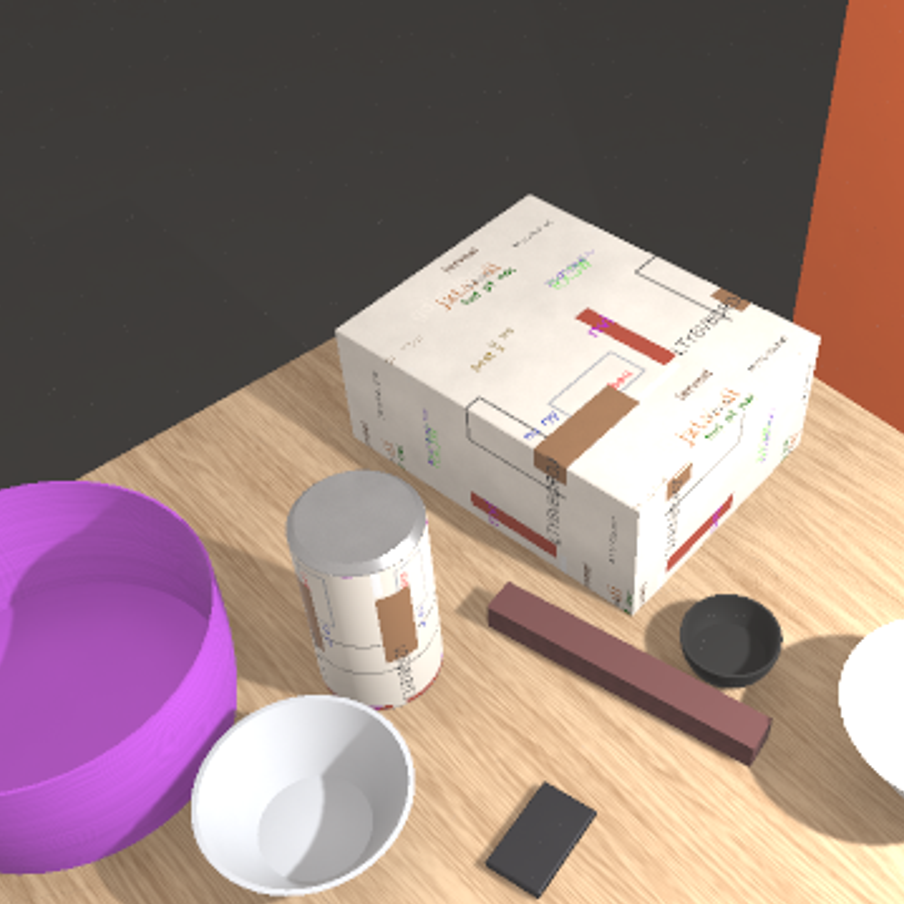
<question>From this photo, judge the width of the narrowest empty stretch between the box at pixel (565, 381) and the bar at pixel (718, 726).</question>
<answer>0.028 meters</answer>
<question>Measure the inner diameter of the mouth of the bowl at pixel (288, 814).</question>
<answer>0.098 meters</answer>
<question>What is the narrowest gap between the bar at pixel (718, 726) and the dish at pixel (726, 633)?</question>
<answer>0.006 meters</answer>
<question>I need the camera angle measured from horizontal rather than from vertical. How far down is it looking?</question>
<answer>46°</answer>
